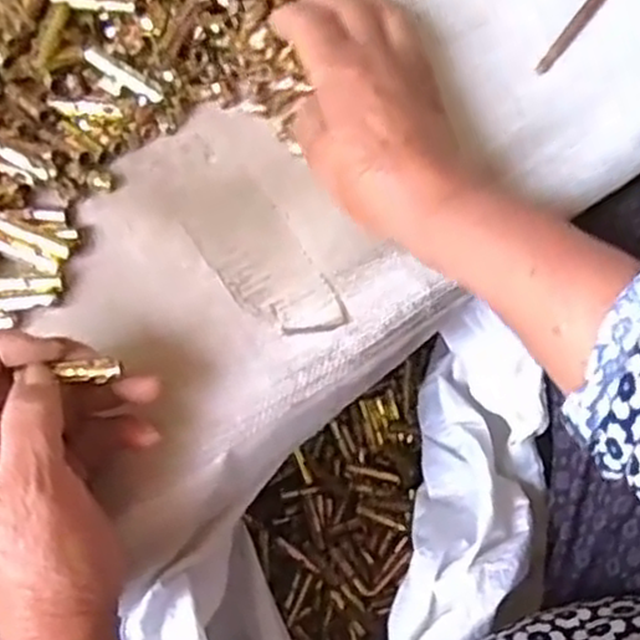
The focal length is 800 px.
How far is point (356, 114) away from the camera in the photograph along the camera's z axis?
0.373 m

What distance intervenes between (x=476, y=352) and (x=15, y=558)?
0.289 metres

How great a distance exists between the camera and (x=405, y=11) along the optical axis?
467 mm

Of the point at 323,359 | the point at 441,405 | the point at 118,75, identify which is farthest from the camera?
the point at 441,405

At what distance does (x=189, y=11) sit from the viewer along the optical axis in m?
0.451

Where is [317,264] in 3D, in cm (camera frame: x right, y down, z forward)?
(0.0, -2.5, 41.2)

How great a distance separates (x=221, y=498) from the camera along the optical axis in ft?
1.286

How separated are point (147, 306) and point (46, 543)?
0.449 feet

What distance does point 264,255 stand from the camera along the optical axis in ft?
1.370

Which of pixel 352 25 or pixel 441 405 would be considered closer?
pixel 352 25

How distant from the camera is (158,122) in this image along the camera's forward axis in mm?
446

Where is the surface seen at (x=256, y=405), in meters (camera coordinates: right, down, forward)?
(-0.029, 0.042, 0.385)

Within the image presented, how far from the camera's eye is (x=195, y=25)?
0.453 metres

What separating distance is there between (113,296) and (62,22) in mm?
136

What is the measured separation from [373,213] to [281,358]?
0.082 meters

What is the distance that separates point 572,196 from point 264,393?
0.194m

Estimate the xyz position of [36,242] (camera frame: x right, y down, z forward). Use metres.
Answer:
(-0.133, -0.033, 0.420)

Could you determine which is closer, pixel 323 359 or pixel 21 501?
pixel 21 501

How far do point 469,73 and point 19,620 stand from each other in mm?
349

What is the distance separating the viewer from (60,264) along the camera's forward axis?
420mm

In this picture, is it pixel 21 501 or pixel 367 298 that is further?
pixel 367 298

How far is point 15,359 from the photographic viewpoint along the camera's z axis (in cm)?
34.5

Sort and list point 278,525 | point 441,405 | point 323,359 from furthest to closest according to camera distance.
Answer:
point 278,525 > point 441,405 > point 323,359
